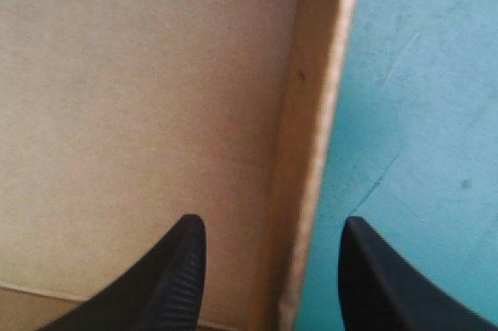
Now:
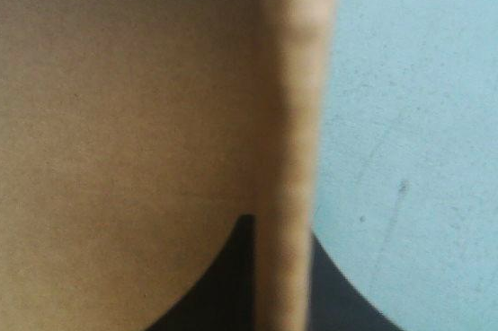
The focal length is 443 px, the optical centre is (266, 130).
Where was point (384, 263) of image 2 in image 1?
[484, 257]
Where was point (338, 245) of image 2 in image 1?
[414, 222]
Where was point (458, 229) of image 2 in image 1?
out of view
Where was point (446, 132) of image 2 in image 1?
out of view
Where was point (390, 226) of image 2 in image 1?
out of view
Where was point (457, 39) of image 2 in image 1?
out of view
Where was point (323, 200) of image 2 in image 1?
[402, 150]
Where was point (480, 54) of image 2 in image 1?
out of view
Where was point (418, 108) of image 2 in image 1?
out of view
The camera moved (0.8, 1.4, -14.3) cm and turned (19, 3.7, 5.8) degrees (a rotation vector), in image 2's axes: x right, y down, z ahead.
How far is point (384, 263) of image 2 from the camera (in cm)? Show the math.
Match in image 1: (484, 257)
Lens distortion: small
Corrected for the turn = (484, 257) rotated by (-19, -3.7, -5.8) degrees = (501, 406)
Disparity in y = 406 - 263 = 143 px
Pixels from centre = 406 - 130 = 276 px
Depth = (focal length * move down - pixels from centre * move ahead) / disparity = (443 * 1.4 - 276 * (-14.3)) / 143 = (620.2 - (-3946.8)) / 143 = 4567 / 143 = 31.9 cm
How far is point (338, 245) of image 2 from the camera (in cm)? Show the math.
Match in image 1: (414, 222)
Lens distortion: small
Corrected for the turn = (414, 222) rotated by (-19, -3.7, -5.8) degrees = (417, 372)
Disparity in y = 372 - 245 = 127 px
Pixels from centre = 372 - 130 = 242 px
Depth = (focal length * move down - pixels from centre * move ahead) / disparity = (443 * 1.4 - 242 * (-14.3)) / 127 = (620.2 - (-3460.6)) / 127 = 4080.8 / 127 = 32.1 cm
